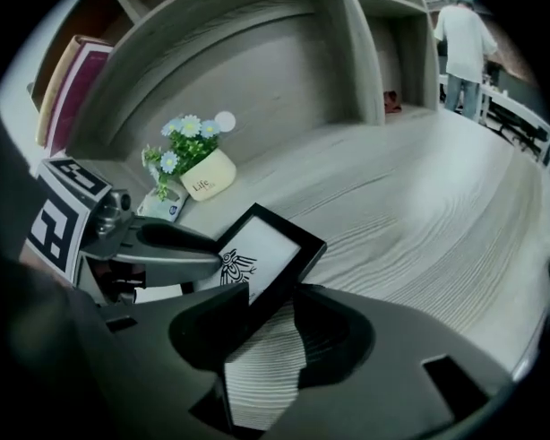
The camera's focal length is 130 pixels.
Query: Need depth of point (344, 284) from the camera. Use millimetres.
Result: Seen from the camera, point (344, 284) lies at a depth of 99mm.
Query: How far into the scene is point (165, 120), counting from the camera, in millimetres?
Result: The distance from the camera to point (165, 120) is 218mm.
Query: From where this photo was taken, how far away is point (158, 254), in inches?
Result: The estimated depth of point (158, 254) from the camera is 3.6in.
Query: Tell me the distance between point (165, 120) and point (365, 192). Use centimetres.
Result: From point (165, 120) to point (365, 192) it is 42.6cm.
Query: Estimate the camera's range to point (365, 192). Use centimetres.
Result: The camera is separated from point (365, 192) by 14.1cm.
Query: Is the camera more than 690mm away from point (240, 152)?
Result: no
